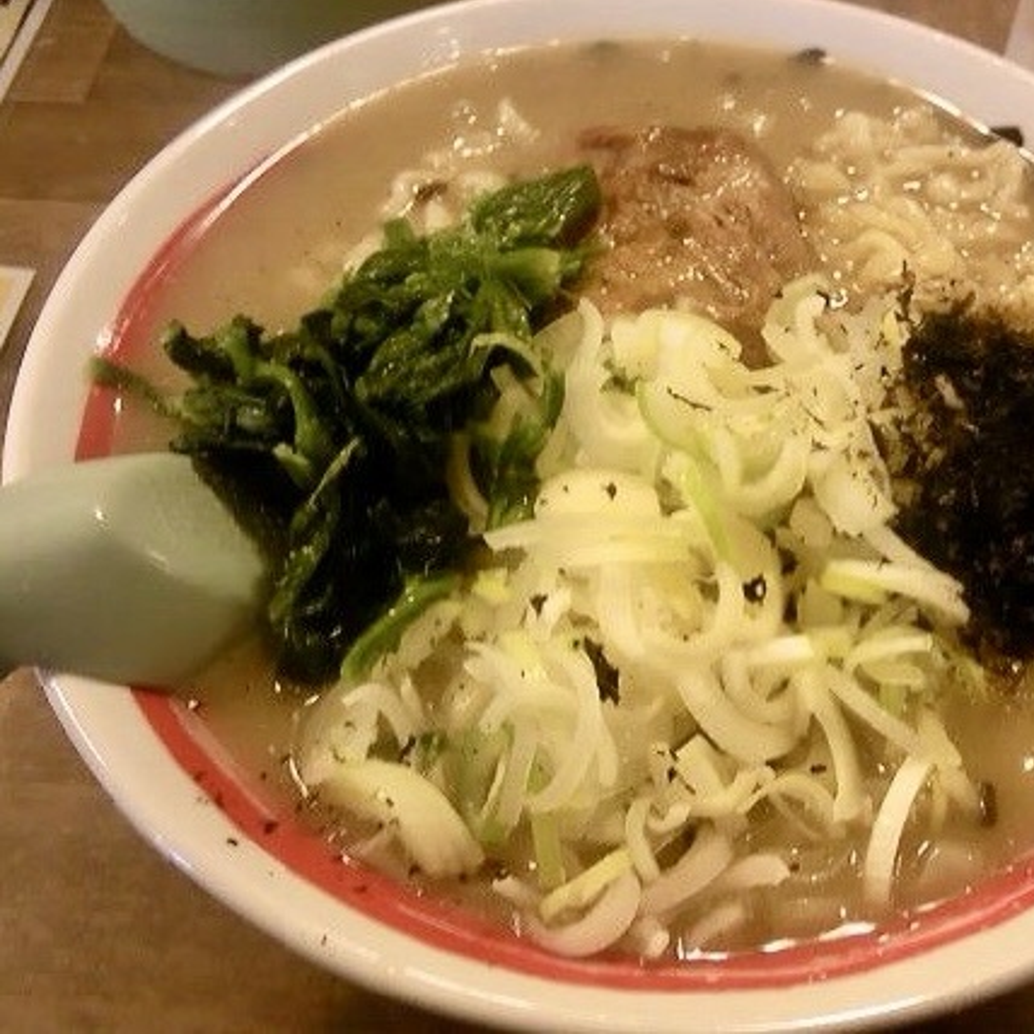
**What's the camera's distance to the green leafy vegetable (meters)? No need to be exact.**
0.36 m.

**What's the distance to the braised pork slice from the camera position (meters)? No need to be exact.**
0.41 m.

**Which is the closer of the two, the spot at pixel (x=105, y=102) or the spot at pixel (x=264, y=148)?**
The spot at pixel (x=264, y=148).

